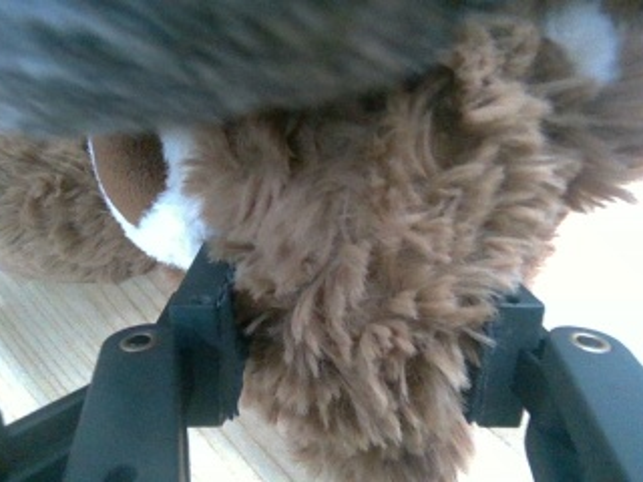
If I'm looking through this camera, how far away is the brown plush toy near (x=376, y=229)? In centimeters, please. Its depth is about 7 centimeters.
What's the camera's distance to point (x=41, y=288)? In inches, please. Roughly 7 inches.
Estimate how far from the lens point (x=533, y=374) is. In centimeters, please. I'd estimate 7 centimeters.
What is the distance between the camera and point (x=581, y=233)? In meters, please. It's 0.18 meters away.
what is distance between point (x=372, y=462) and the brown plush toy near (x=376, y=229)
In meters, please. Approximately 0.04 meters.
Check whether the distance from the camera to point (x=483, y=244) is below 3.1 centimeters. No
